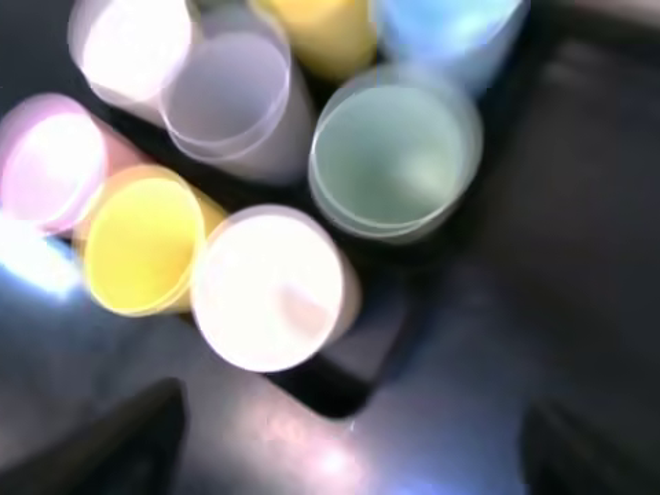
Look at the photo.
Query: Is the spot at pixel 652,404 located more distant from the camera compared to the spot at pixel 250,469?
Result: no
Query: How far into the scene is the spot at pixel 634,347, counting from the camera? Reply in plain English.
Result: The range from the camera to the spot at pixel 634,347 is 0.245 meters.
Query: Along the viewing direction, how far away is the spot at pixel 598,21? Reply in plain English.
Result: From where the picture was taken, the spot at pixel 598,21 is about 0.249 meters away.
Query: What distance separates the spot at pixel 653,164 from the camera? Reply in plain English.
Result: The estimated depth of the spot at pixel 653,164 from the camera is 0.256 meters.
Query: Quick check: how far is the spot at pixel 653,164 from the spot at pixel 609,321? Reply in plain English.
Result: The direct distance between the spot at pixel 653,164 and the spot at pixel 609,321 works out to 0.097 meters.
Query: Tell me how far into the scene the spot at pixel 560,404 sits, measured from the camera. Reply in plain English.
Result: In camera coordinates, the spot at pixel 560,404 has a depth of 0.251 meters.
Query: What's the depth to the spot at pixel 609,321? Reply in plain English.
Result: The image puts the spot at pixel 609,321 at a depth of 0.250 meters.
